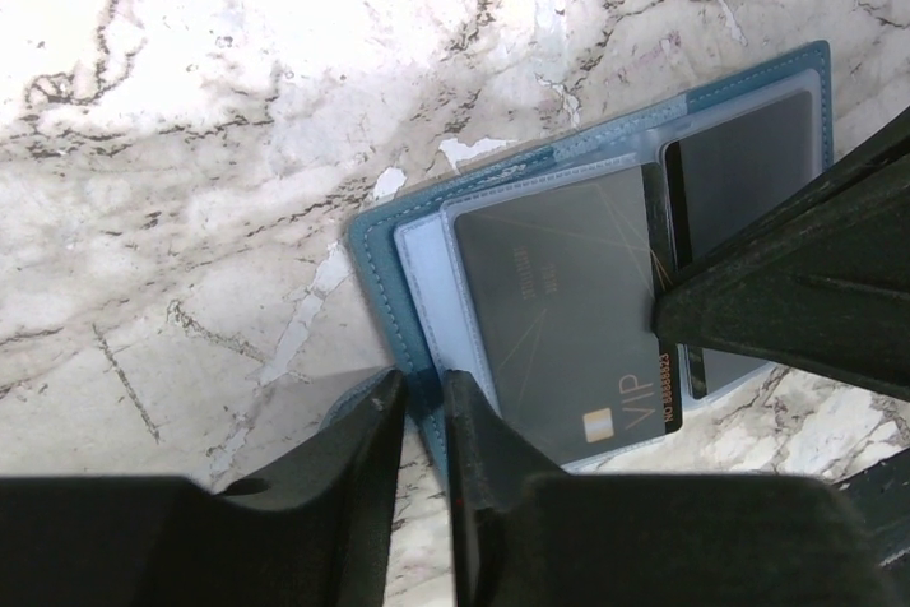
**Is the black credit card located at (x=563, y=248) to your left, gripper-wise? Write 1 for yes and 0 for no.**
0

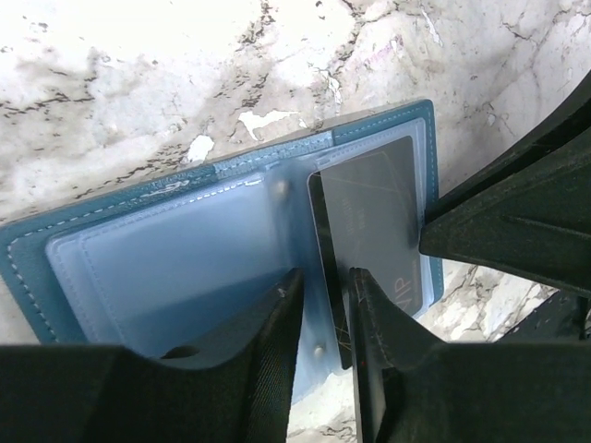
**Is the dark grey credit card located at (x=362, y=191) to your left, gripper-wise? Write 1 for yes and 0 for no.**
0

